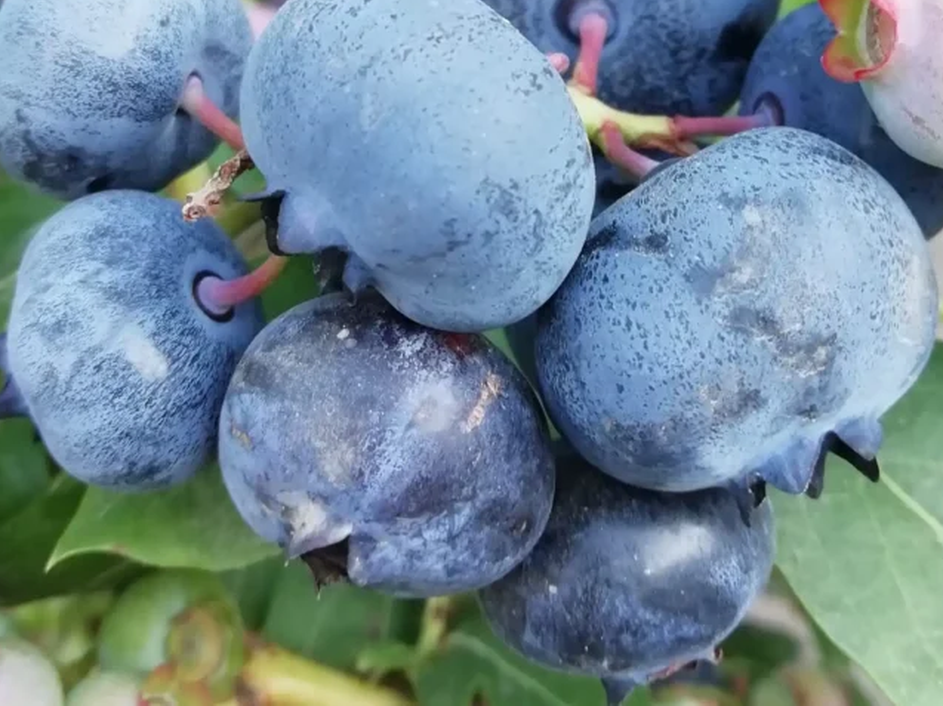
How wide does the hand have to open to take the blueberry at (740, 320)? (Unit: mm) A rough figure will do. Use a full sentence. In reality, the blueberry at (740, 320) is 16 mm wide.
